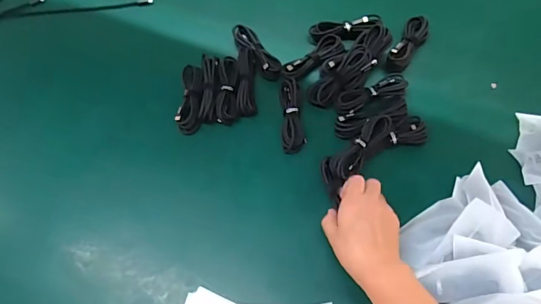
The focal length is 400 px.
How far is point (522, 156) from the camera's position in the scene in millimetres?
544

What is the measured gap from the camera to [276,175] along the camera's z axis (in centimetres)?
57.5

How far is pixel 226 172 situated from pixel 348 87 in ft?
0.721

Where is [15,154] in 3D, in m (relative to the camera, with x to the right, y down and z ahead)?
(-0.392, 0.004, 0.616)

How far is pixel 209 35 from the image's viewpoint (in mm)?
728

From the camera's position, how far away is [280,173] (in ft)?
1.890

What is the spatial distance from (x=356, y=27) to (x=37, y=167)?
21.30 inches

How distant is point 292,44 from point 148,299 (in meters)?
0.507

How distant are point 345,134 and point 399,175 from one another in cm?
9.6

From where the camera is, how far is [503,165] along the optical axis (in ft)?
1.801

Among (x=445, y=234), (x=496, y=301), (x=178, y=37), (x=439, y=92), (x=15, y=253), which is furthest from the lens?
(x=178, y=37)

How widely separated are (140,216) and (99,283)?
0.324ft

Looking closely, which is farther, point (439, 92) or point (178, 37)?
point (178, 37)

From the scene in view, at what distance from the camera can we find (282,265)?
528 mm

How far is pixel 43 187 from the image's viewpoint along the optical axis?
1.940ft

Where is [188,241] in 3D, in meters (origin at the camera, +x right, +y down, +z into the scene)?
(-0.111, 0.121, 0.540)

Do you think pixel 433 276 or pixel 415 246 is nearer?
pixel 433 276

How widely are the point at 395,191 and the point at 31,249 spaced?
50.5 centimetres

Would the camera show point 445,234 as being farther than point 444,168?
No

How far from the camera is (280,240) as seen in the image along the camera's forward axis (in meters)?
0.542

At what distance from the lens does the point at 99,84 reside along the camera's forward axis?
0.669 metres

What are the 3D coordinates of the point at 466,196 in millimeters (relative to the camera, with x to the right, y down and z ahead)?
(244, 55, 498)

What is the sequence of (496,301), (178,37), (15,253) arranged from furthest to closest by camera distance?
(178,37), (15,253), (496,301)
